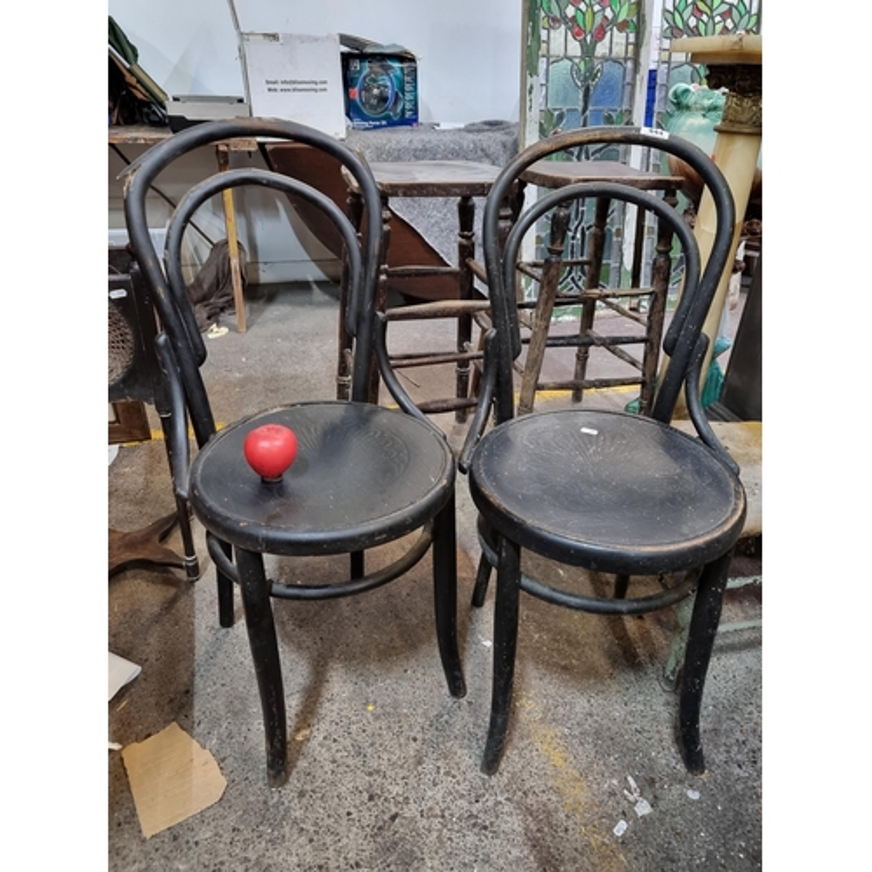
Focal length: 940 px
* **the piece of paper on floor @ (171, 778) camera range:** 1.45 metres
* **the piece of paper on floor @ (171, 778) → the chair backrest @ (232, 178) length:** 0.93 metres
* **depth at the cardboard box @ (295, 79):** 2.91 metres
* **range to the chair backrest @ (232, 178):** 1.46 metres
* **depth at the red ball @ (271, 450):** 1.29 metres
